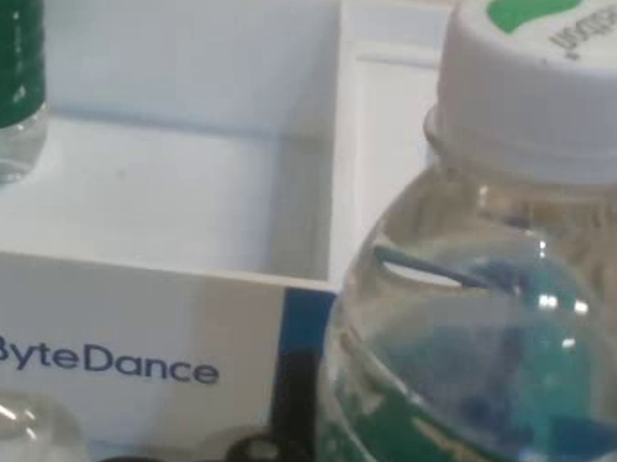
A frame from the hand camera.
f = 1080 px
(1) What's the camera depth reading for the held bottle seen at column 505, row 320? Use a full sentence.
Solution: Along the camera's viewing axis, the held bottle seen at column 505, row 320 is 15.0 cm out.
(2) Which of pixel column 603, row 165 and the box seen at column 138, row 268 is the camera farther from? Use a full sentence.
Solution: Given pixel column 603, row 165 and the box seen at column 138, row 268, the farther one from the lens is the box seen at column 138, row 268.
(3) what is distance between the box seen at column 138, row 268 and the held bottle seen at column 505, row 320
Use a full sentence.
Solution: The direct distance between the box seen at column 138, row 268 and the held bottle seen at column 505, row 320 works out to 17.8 cm.
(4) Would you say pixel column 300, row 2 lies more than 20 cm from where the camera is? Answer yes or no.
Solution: yes
